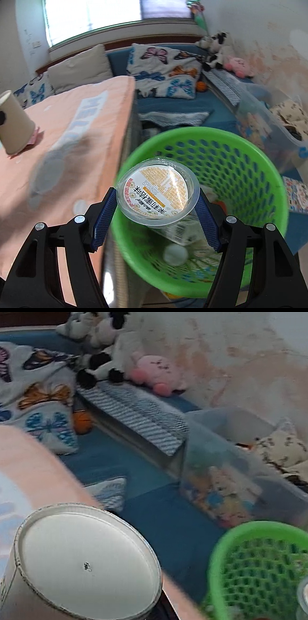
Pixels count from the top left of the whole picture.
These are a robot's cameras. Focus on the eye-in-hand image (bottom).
Q1. How far does the camera sit from pixel x=294, y=318?
A1. ~865mm.

Q2. How far does the camera sit from pixel x=80, y=382?
A2. ~1263mm.

Q3. Work out whether pixel x=121, y=496 or pixel x=239, y=614 is the more distant one.
A3. Pixel x=121, y=496.

Q4. How far away from the viewer does pixel x=273, y=594 sit?
A4. ~478mm.

Q5. Could you estimate how far pixel x=86, y=361 is from the camera?
A5. ~1291mm.

